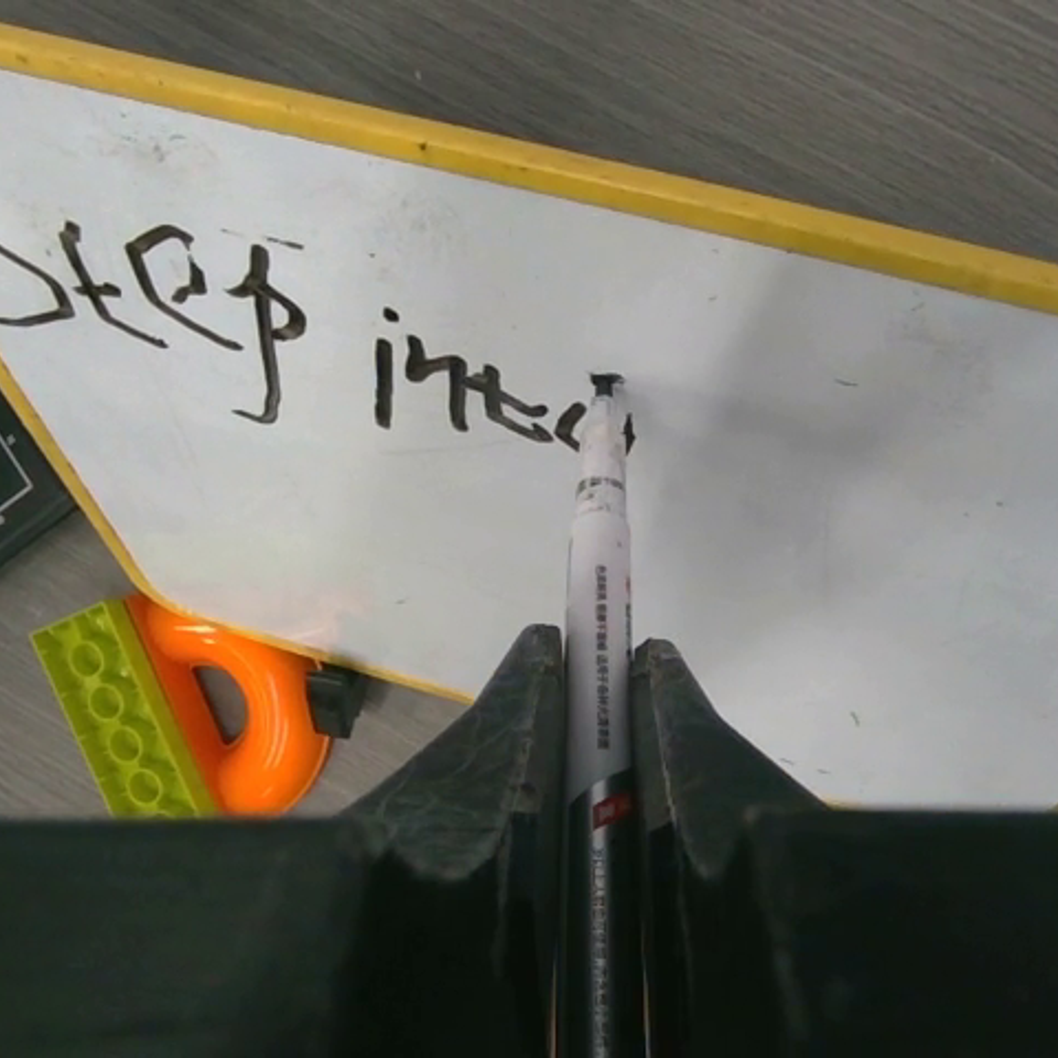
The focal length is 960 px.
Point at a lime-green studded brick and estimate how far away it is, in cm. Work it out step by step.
Pixel: (91, 649)
Edge pixels: (79, 742), (165, 703)
Size in pixels = sqrt((165 - 79)^2 + (742 - 703)^2) = 94 px
Real size: about 3.4 cm
Distance from the camera = focal length * real size / size in pixels = 960 * 3.4 / 94 = 34.7 cm
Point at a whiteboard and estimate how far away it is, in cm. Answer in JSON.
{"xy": [1006, 512], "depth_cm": 17.2}
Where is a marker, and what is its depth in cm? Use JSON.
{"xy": [602, 979], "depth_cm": 9.3}
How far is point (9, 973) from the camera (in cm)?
3.1
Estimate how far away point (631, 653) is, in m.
0.134
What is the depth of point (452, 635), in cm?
27.9
